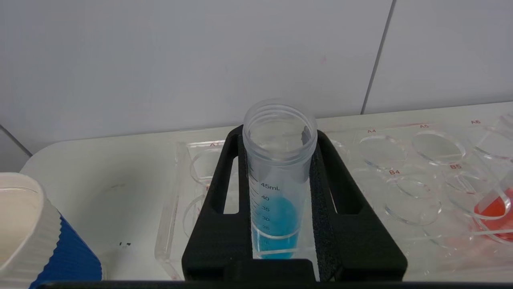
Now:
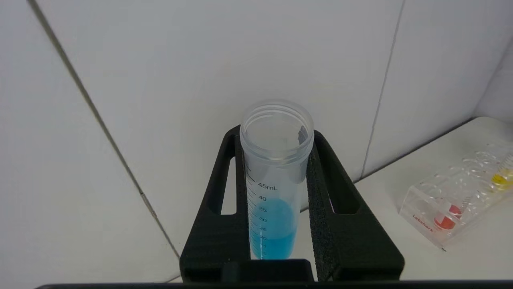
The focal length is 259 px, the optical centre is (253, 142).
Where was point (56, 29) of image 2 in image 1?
out of view
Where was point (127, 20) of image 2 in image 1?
out of view
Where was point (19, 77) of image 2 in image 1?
out of view
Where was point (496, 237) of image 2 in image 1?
out of view
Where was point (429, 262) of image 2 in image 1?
out of view
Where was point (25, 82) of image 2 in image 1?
out of view
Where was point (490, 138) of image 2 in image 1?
out of view
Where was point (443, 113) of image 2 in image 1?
out of view
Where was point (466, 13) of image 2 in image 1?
out of view
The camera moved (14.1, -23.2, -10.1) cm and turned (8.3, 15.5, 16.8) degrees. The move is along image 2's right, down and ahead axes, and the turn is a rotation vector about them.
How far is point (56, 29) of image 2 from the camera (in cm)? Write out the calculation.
Match in image 1: out of view, so can't triangulate
Depth ≈ 19.7 cm
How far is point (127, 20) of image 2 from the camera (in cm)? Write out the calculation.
Match in image 1: out of view, so can't triangulate
Depth ≈ 21.6 cm
